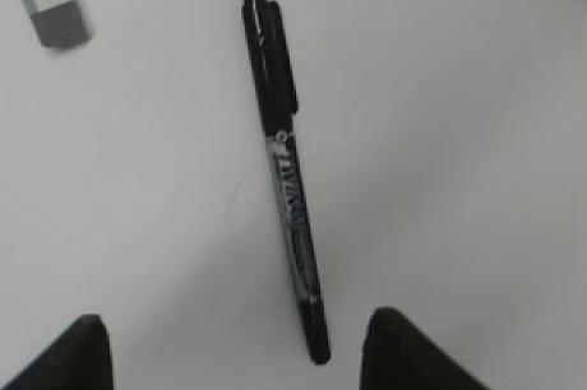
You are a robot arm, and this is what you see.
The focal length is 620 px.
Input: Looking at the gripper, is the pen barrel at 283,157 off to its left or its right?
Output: The answer is right.
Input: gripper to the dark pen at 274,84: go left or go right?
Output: I'm going with right.
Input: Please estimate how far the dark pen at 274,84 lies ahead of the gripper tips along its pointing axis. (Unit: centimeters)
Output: The dark pen at 274,84: 11.9 centimeters.
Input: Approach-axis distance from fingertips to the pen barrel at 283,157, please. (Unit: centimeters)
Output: I'd say 11.5 centimeters.
